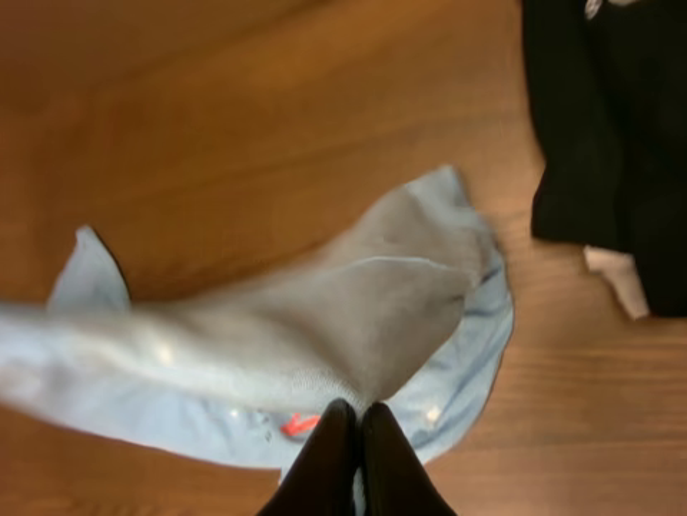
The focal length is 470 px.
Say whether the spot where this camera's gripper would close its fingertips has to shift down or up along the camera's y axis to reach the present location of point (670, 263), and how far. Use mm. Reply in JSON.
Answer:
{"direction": "up", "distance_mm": 31}

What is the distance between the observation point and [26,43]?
0.51 m

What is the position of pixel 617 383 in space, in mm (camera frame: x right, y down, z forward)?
(223, 102, 369)

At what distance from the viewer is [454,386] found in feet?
1.33

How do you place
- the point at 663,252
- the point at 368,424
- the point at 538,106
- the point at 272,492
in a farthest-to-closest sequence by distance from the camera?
the point at 272,492 → the point at 538,106 → the point at 663,252 → the point at 368,424

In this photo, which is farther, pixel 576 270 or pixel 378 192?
pixel 378 192

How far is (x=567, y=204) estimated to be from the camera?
0.33m

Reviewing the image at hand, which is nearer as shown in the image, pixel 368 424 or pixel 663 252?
pixel 368 424

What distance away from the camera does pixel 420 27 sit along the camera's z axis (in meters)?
0.45

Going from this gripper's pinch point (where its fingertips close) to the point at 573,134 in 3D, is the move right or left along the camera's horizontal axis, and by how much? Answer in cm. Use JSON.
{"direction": "right", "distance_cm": 15.8}

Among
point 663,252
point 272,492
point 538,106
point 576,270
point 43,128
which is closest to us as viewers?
point 663,252

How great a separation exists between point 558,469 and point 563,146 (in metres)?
0.26

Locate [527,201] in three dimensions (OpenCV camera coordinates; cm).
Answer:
(16.2, -5.0, 40.3)

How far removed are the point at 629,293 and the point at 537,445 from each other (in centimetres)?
15.2

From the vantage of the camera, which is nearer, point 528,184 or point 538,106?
point 538,106

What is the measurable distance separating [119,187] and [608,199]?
550 mm

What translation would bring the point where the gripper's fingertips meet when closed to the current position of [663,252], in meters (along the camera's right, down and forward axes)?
(0.196, -0.038, 0.185)

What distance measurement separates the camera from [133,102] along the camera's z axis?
0.59m

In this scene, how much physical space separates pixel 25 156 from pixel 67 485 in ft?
1.49

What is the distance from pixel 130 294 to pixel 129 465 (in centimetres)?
20.6

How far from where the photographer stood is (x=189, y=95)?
558mm

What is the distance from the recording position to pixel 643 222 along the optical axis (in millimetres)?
290

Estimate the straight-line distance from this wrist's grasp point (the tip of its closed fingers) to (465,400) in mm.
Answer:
343

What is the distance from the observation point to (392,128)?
17.95 inches

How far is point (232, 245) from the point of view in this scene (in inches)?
20.63

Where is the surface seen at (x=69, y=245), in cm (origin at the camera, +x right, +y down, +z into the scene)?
(-36.7, -1.6, 62.8)

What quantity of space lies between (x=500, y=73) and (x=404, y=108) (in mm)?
93
